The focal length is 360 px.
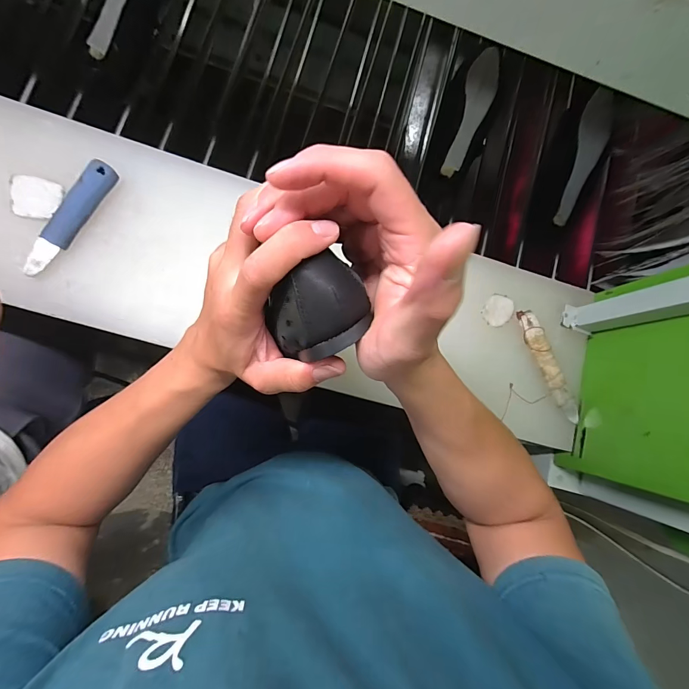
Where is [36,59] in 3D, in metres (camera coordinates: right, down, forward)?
(-0.435, -0.403, 0.504)

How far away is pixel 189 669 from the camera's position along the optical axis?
0.655ft

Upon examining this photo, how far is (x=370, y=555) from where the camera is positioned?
292 millimetres

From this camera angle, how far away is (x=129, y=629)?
23.5 cm

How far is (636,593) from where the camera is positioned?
1378 mm

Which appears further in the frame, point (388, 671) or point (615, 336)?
point (615, 336)

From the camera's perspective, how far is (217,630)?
223mm

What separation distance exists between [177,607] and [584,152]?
74.6cm

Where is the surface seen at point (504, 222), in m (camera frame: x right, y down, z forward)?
(0.314, -0.239, 0.700)

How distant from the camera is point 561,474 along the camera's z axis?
0.530 metres

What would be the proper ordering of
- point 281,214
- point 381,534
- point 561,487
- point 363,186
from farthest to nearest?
point 561,487 → point 381,534 → point 281,214 → point 363,186

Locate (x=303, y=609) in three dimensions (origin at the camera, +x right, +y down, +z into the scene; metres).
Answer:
(-0.028, 0.181, 0.244)

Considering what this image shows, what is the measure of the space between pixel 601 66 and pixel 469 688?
420mm

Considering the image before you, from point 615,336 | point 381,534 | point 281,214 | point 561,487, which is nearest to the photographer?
point 281,214

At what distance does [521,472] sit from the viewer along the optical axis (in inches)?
12.69

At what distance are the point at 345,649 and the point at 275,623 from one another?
0.049 m

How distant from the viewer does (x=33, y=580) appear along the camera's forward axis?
0.253 m

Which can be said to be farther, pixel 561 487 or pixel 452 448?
pixel 561 487

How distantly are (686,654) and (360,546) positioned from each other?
71.57 inches

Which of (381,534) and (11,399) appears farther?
(11,399)

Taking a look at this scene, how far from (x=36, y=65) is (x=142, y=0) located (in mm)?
178

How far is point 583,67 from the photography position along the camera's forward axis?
0.268 metres

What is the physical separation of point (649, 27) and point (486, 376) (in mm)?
358
